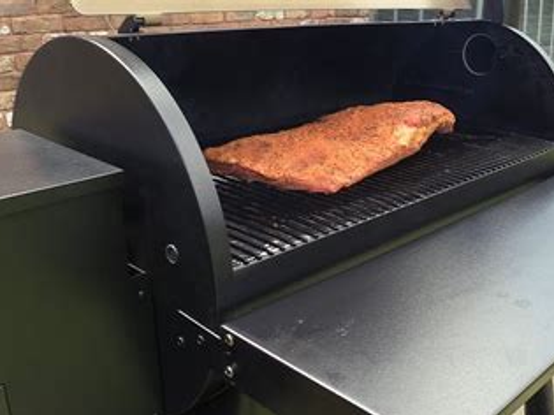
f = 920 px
Prompt: I need to know: is the black metal surface at (463, 313) nearer the camera than the seasoned meat is?
1. No 2. Yes
Response: 2. Yes

Prompt: I'd like to know which is nearer the camera: the metal grill grate at (363, 201) or the spot at (174, 125).
1. the spot at (174, 125) 2. the metal grill grate at (363, 201)
Response: 1. the spot at (174, 125)

Prompt: What is the direct line distance between the metal grill grate at (363, 201) and the spot at (55, 377)?
1. 1.96m 2. 0.52m 3. 1.01m
Response: 2. 0.52m

Prompt: How far does the spot at (55, 377) lie from the point of view of this shot?
1. 2.50m 2. 5.19m 3. 1.20m 4. 0.58m
Response: 3. 1.20m

